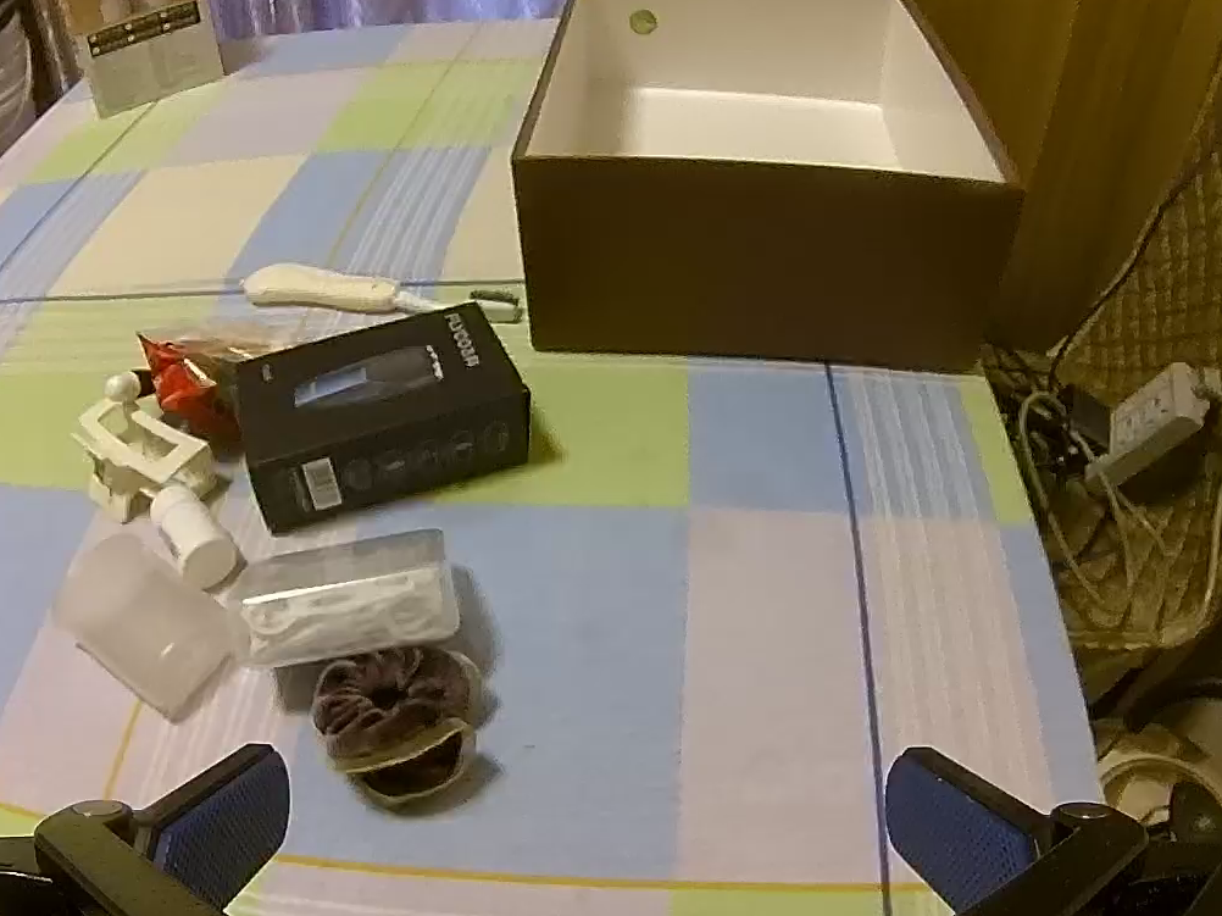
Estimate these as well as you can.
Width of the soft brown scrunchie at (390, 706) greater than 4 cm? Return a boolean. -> True
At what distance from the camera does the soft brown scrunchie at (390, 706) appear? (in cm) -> 32.4 cm.
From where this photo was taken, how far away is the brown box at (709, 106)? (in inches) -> 26.3 in.
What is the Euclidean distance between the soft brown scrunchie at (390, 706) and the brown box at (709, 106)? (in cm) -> 55.7 cm.
